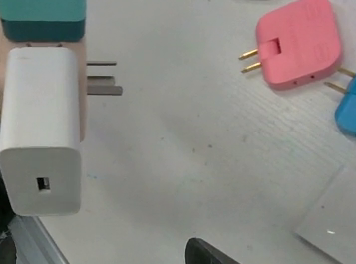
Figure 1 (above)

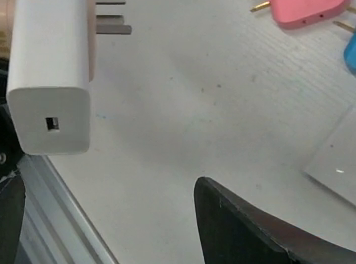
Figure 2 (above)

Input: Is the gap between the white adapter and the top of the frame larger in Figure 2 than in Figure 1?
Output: no
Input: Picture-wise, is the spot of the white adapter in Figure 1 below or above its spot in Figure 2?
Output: below
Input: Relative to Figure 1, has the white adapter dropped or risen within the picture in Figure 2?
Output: risen
